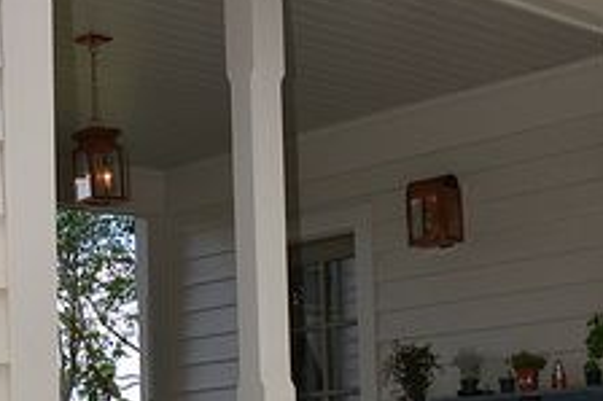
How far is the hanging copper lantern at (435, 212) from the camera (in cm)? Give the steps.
Edges: (437, 175), (436, 249)
Real size ≈ 36.1 cm
Size in the image = √((437 - 436)² + (249 - 175)²) = 74 px
Focal length ≈ 1490 px
Depth = focal length × real size / size in the image = 1490 × 36.1 / 74 = 726.9 cm
